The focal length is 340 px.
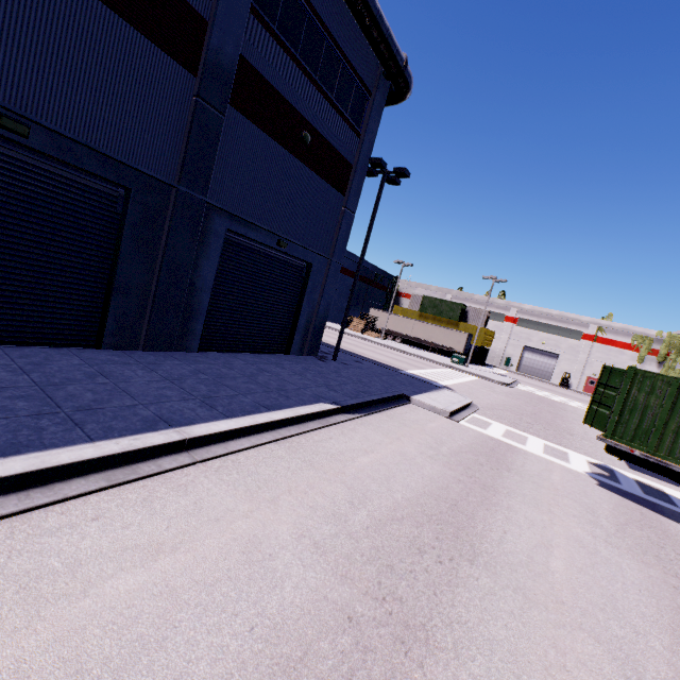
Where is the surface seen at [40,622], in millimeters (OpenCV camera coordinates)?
(-2466, 2325, 2803)

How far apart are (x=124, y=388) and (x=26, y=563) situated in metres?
4.38

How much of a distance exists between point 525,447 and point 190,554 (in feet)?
38.8

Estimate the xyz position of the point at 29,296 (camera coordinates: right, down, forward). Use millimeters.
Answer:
(-7441, -1030, 8141)

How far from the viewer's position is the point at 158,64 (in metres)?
8.68

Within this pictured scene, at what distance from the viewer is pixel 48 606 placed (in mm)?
2936

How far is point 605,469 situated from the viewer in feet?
40.1

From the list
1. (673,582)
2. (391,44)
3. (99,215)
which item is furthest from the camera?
(391,44)

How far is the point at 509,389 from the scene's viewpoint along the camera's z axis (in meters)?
29.3

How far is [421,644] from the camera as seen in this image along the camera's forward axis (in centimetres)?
353

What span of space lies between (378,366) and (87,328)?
14397 mm

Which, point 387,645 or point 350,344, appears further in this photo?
point 350,344

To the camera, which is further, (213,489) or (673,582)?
(673,582)

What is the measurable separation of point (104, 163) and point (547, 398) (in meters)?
33.8

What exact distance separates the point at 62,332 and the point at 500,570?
36.0ft

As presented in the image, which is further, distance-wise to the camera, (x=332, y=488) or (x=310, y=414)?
(x=310, y=414)

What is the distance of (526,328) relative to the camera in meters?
55.3

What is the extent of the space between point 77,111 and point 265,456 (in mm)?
8720

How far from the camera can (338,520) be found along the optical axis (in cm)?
519

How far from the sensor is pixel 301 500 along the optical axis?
5.41m

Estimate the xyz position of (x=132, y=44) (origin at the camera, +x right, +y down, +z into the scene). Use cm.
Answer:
(-496, -707, 812)

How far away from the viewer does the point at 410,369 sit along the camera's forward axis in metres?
24.8

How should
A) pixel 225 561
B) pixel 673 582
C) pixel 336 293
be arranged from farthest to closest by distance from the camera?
pixel 336 293, pixel 673 582, pixel 225 561
